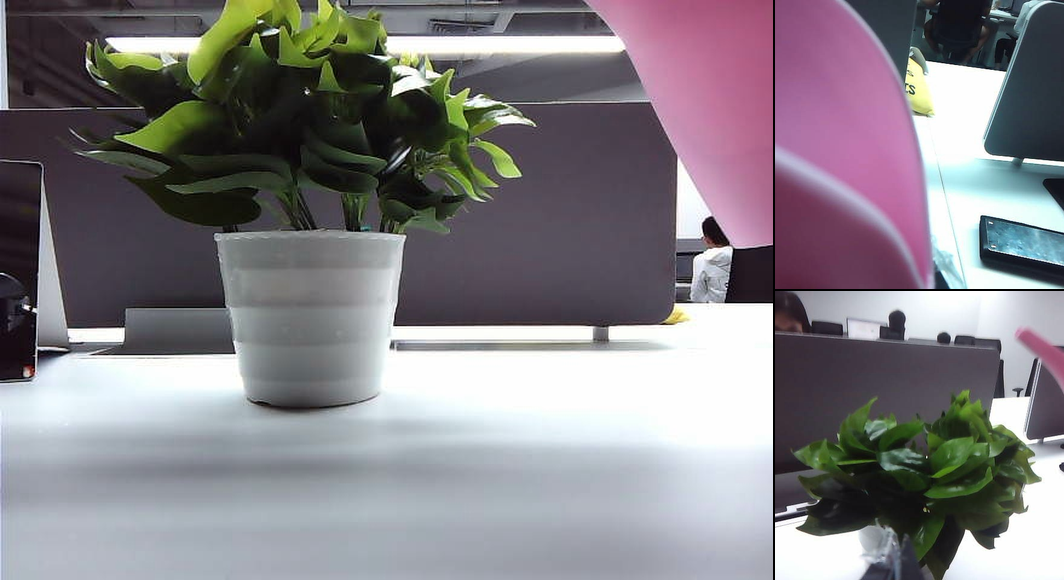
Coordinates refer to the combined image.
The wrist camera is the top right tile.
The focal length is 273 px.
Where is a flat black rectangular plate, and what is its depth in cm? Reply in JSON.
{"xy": [1036, 247], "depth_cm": 42.2}
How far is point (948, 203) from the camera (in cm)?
51.0
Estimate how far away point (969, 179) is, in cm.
58.2
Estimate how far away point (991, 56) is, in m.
3.295
